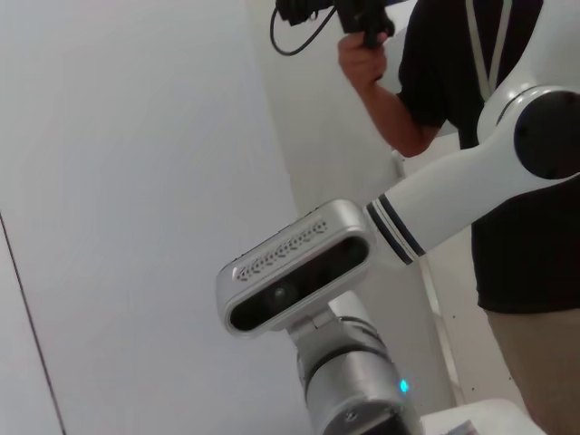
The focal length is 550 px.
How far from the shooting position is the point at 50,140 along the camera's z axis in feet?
2.397

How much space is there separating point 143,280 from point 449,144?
1.096 meters

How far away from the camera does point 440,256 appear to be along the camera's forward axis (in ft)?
5.926

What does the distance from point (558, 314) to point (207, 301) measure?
546 millimetres

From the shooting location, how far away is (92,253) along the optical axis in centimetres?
74.5

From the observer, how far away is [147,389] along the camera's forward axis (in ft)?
2.491

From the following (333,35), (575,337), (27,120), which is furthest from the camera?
(333,35)

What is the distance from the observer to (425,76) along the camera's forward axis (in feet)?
3.039

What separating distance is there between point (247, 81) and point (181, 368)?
0.400 meters

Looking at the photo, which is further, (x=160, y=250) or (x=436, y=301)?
(x=436, y=301)

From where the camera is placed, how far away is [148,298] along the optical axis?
0.752 metres

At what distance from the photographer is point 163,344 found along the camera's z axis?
757 millimetres

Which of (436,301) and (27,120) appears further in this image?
(436,301)

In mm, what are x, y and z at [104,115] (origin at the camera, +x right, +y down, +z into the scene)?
(-236, -138, 732)

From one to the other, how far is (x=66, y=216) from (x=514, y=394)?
1512 millimetres

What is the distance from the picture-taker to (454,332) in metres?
1.834

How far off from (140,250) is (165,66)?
0.247m

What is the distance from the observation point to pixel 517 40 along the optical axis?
2.506 feet

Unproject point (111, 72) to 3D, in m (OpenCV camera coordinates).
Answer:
(-0.226, -0.194, 0.727)

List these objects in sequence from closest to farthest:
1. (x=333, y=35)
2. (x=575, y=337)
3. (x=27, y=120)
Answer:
(x=27, y=120)
(x=575, y=337)
(x=333, y=35)

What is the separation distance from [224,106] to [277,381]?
0.383 metres

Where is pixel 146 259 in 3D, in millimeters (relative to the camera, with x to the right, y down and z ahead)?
(-186, 54, 748)

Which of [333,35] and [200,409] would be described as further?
[333,35]
